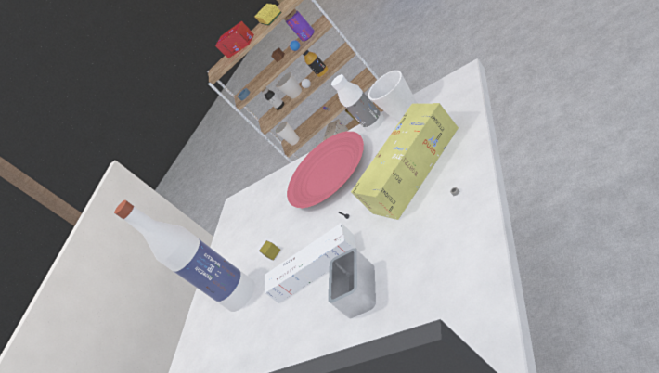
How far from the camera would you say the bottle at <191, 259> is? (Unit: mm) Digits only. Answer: 1010
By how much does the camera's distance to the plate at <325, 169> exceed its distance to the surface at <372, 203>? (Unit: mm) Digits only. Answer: 259
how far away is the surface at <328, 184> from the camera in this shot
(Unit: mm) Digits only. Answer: 1163
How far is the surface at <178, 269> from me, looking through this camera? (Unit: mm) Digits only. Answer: 1014
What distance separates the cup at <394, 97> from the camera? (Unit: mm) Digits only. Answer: 1089
